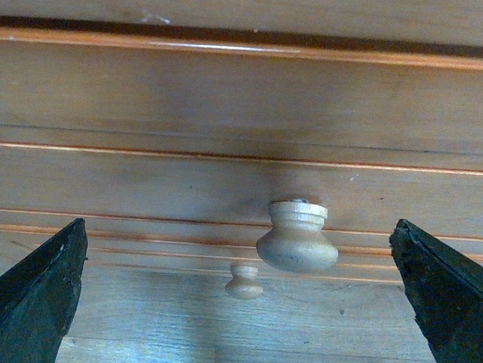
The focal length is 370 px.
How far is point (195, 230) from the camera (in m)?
0.15
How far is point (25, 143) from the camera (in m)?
0.09
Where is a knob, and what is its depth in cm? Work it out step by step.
Location: (296, 247)
Edges: (292, 201), (299, 271)
Size in pixels = sqrt((299 - 292)^2 + (271 - 201)^2) = 70 px
Physical size ≈ 2.0 cm
Distance from the camera = focal length * physical size / size in pixels = 370 * 2.0 / 70 = 10.6 cm
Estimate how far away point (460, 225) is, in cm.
12.0
